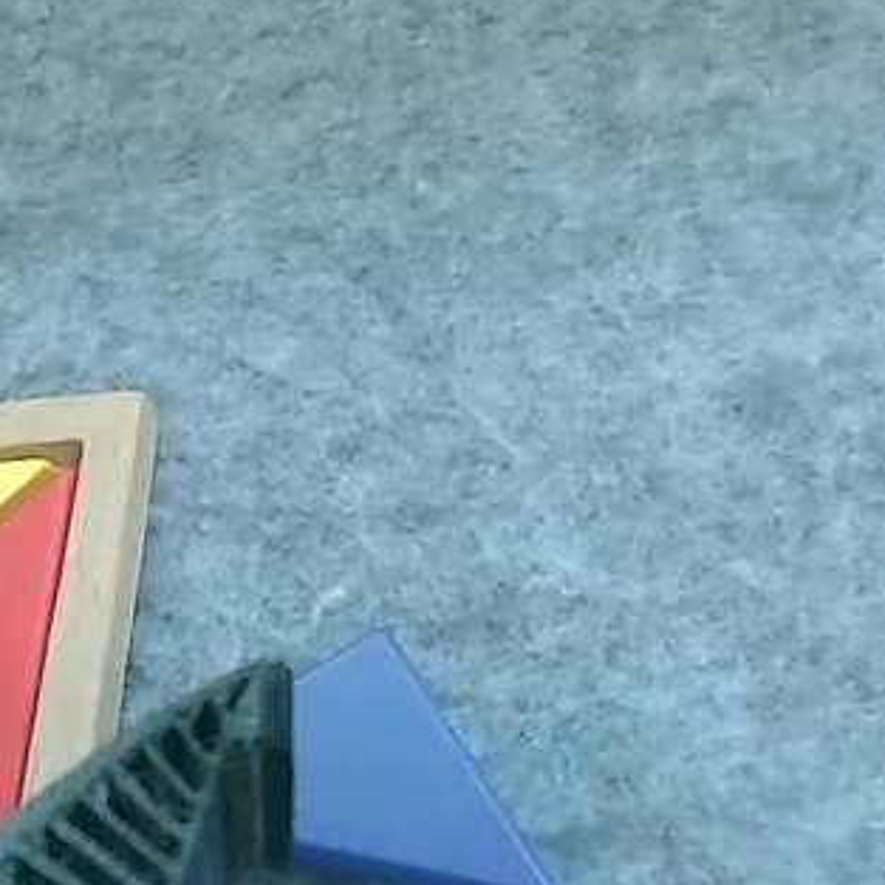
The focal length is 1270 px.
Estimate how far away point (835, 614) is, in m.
0.183
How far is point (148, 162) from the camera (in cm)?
26.3
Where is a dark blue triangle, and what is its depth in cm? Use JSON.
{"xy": [397, 784], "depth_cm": 17.2}
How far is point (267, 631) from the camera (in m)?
0.199
